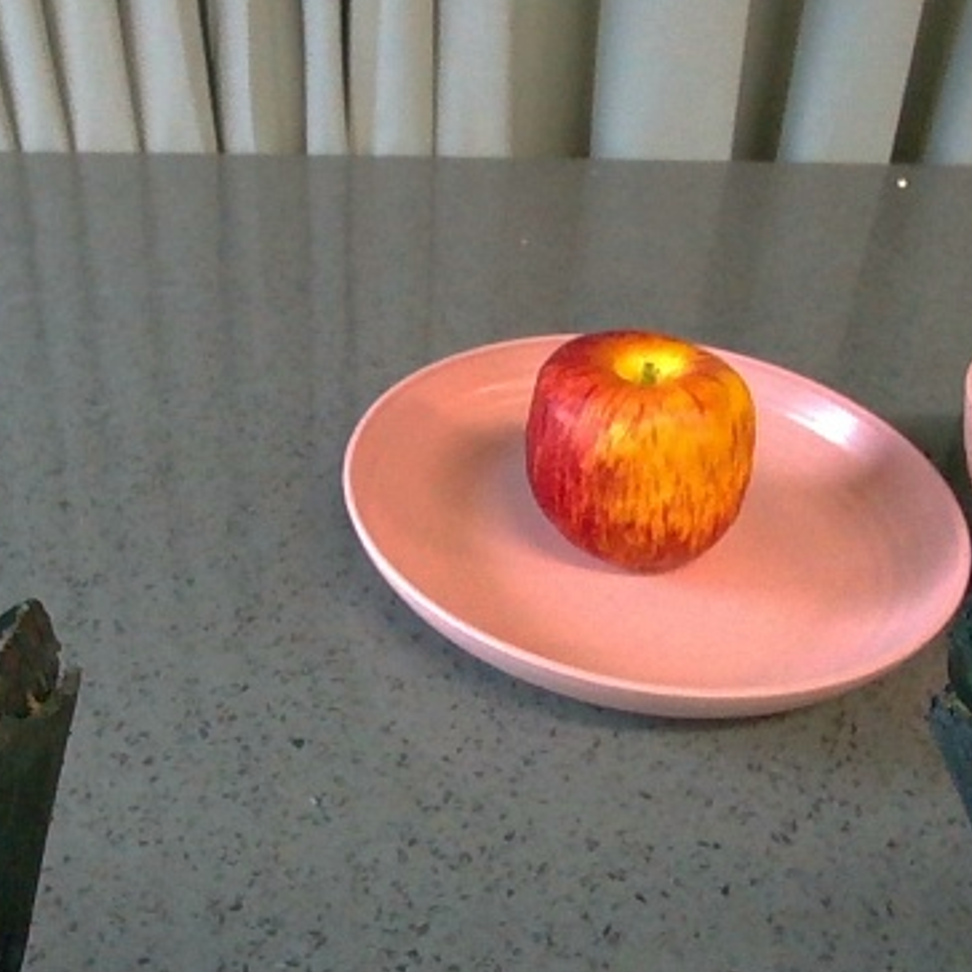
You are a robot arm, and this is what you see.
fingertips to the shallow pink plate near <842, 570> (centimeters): 27.3
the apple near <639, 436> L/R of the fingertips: right
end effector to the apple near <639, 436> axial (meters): 0.180
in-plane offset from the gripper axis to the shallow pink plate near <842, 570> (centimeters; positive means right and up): 13.6, -14.8
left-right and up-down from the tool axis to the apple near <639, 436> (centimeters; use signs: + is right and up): 6.4, -9.4
